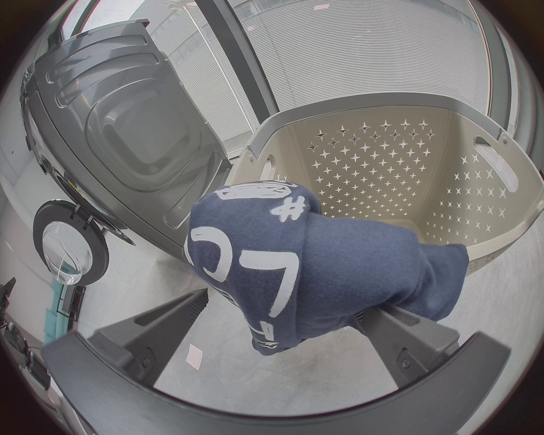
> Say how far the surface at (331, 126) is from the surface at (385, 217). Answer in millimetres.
313
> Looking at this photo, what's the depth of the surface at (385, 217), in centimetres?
36.7
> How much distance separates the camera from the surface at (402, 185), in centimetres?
26.9
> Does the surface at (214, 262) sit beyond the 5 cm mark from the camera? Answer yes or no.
yes
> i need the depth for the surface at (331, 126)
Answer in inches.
8.7
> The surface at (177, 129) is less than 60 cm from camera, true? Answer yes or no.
yes
